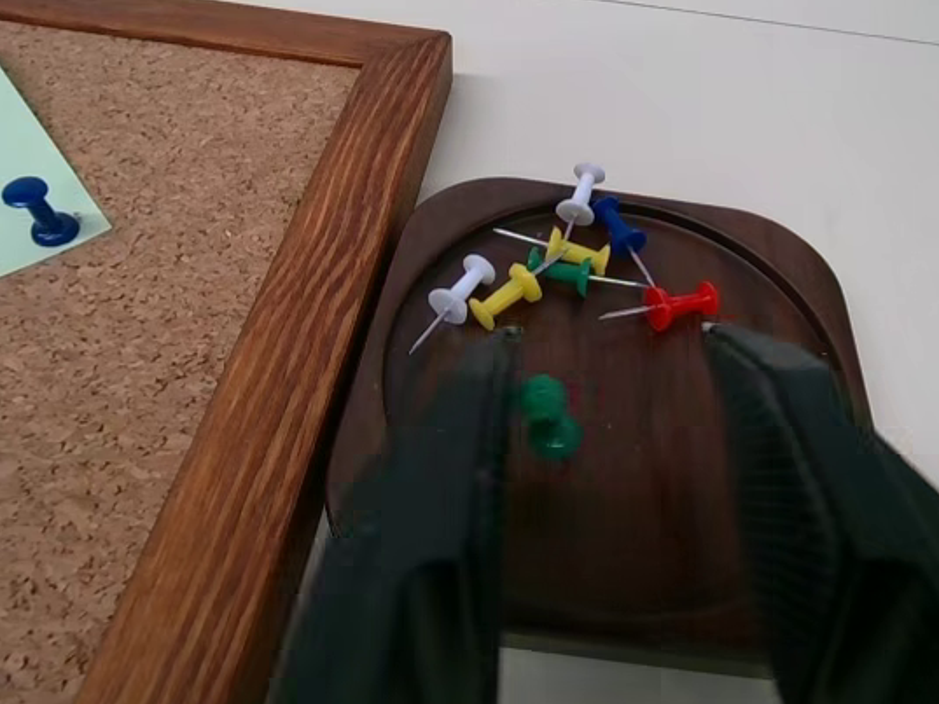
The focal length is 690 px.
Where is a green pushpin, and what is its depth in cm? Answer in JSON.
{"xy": [546, 413], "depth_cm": 10.9}
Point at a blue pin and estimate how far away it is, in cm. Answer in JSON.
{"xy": [35, 207], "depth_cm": 12.6}
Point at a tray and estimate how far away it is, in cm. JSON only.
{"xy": [785, 276], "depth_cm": 14.5}
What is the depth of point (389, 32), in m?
0.18
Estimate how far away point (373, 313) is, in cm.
12.9
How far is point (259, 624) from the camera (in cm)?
9.1
